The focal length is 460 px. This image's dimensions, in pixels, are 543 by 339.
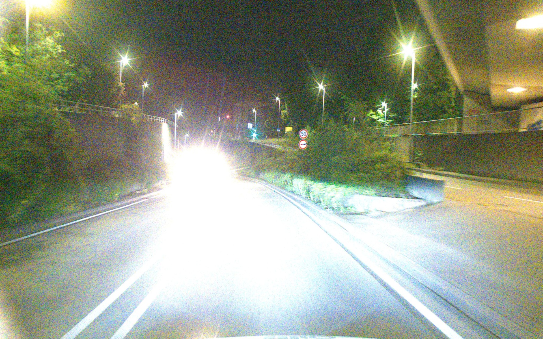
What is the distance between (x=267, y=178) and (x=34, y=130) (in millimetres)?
32655

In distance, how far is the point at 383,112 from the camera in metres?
53.9

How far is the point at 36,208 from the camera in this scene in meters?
12.2

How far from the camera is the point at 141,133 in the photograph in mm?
26183

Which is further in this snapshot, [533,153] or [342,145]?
[533,153]

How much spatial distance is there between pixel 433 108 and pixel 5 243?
36950 millimetres

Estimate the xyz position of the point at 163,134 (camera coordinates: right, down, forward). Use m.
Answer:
(-10.01, -2.76, 40.50)

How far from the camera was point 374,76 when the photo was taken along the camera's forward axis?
55.5 m

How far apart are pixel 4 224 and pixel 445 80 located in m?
40.6

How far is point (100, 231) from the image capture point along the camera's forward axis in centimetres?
1063

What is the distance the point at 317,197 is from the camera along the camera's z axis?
19.3 meters

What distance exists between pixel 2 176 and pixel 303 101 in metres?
64.1

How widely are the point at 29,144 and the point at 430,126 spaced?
34.6 meters

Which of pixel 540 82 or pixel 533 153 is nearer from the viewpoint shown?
pixel 533 153

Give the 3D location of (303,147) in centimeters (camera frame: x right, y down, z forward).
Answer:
(171, -113, 2839)

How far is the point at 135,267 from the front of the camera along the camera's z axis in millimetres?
6972

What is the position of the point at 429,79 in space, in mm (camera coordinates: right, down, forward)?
(14129, -7688, 42005)

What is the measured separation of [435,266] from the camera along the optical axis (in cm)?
641

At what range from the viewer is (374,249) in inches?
334

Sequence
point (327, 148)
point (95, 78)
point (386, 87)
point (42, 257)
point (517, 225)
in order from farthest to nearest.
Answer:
point (386, 87) > point (95, 78) > point (327, 148) > point (517, 225) > point (42, 257)

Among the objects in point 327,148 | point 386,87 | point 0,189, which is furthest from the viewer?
point 386,87

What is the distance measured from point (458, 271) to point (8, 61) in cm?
3184

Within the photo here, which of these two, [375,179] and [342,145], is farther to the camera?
[342,145]
